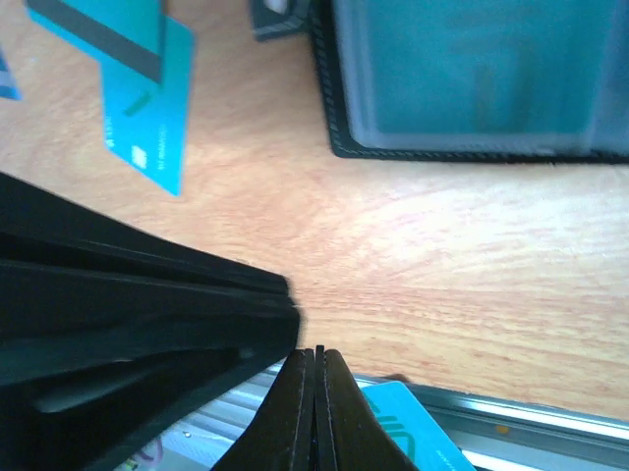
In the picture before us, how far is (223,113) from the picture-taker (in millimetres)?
157

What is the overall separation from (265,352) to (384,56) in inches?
3.31

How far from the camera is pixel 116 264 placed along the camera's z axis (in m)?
0.08

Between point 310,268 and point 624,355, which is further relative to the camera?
point 310,268

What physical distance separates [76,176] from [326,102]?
0.19m

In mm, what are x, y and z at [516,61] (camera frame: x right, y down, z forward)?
(49, -41, 91)

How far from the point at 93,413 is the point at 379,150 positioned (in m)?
0.11

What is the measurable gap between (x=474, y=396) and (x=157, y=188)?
0.618 ft

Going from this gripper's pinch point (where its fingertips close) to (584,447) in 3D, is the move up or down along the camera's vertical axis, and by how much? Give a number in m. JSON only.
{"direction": "down", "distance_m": 0.057}

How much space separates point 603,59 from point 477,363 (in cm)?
11.8

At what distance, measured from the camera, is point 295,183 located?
157mm

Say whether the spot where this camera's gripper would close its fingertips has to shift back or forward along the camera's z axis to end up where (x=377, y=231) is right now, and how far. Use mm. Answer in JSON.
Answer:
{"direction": "forward", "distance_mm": 53}

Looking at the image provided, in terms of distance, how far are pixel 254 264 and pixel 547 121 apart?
0.14m

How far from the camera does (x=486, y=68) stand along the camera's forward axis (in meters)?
0.10

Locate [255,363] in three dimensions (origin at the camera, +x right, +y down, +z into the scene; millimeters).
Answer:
(-13, 30, 89)

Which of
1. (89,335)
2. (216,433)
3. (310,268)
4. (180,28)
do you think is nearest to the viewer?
(89,335)

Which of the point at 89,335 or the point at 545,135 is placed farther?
the point at 545,135

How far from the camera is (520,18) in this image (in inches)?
3.41

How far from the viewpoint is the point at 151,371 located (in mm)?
91

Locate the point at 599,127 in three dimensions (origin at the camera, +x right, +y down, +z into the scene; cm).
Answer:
(6.8, -2.5, 9.1)

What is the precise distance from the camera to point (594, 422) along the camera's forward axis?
0.15 meters

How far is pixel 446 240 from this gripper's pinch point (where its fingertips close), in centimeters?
6.9

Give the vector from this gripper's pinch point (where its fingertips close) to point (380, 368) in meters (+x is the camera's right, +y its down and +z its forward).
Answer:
(0.033, 0.033, 0.094)

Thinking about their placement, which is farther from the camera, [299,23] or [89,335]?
[299,23]

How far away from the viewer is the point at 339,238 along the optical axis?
160 millimetres

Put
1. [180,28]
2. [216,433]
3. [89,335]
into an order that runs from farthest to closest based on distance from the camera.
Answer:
[216,433] > [180,28] > [89,335]

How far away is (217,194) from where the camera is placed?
18.4 cm
